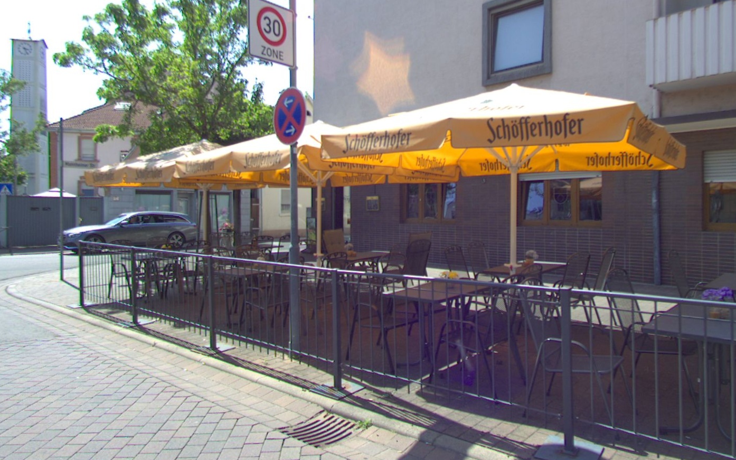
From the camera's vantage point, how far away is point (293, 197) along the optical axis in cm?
2986

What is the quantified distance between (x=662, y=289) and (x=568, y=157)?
3.83 m

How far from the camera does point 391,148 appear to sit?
4774mm

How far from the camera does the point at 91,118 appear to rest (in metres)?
40.8

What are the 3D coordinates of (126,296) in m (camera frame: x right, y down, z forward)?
(-4.32, 1.14, 9.67)

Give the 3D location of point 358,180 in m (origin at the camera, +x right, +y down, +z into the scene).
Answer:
(-0.16, -0.86, 9.38)

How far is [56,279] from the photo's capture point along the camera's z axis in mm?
12258

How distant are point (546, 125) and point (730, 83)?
6792 millimetres

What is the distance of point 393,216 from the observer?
48.1 ft

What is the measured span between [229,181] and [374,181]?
2402mm

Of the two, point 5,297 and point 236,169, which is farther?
point 5,297

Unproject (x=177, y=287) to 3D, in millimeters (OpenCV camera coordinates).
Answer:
(-3683, 1056, 10399)

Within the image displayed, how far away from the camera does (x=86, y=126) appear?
3908 cm

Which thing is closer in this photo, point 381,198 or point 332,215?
point 381,198

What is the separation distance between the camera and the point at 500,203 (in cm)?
1198

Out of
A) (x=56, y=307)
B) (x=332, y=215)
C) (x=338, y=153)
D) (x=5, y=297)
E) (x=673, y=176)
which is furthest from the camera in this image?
(x=332, y=215)

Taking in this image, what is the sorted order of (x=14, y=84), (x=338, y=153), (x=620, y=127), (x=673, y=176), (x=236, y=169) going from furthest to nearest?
(x=14, y=84)
(x=673, y=176)
(x=236, y=169)
(x=338, y=153)
(x=620, y=127)

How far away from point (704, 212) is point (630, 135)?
6629 millimetres

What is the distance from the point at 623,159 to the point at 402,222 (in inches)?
333

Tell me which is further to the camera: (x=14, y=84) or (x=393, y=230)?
(x=14, y=84)

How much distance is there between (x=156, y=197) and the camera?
95.3 ft

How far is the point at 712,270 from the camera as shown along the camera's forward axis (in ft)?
29.1

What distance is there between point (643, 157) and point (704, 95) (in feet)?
12.6
